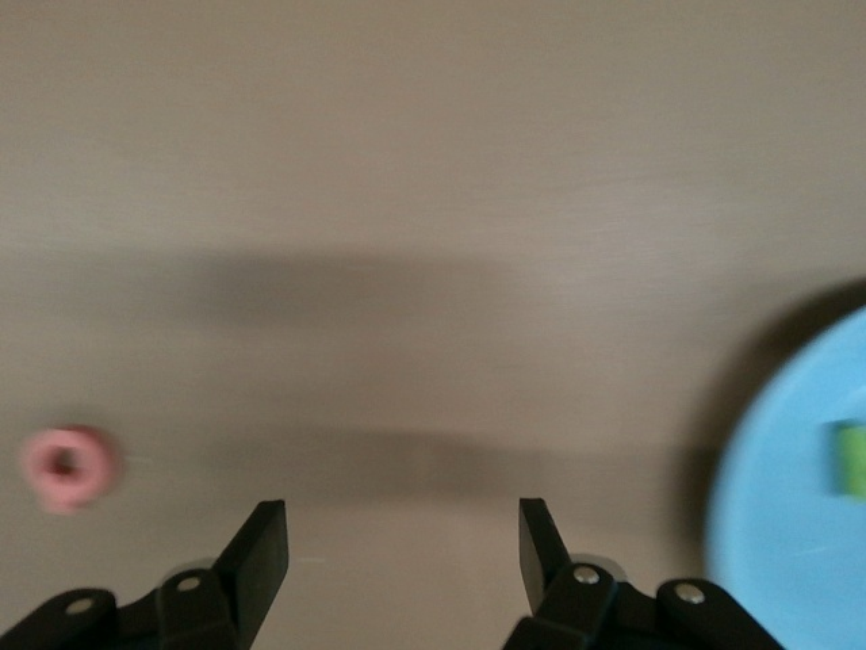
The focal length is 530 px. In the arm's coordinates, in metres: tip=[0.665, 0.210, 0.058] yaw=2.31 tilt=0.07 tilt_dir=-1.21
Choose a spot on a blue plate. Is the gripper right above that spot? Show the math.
Blue plate: pixel (786, 540)
Where the gripper would land: (419, 454)
Error right in the image ≈ 0.152 m
Error up in the image ≈ -0.035 m
Image right, in the arm's axes = (cos(yaw), sin(yaw)) = (cos(2.31), sin(2.31)) = (-0.674, 0.739)
Image up, in the arm's axes = (-sin(yaw), cos(yaw)) = (-0.739, -0.674)
Move = error right × image right + error up × image up = 0.152 × (-0.674, 0.739) + (-0.035) × (-0.739, -0.674) = (-0.077, 0.136) m
Target = tip + move = (0.665, 0.210) + (-0.077, 0.136) = (0.588, 0.346) m
Length of the move = √((-0.077)² + 0.136²) = 0.156 m
Lined up (within 0.02 m)? 0.156 ≥ 0.02, so no
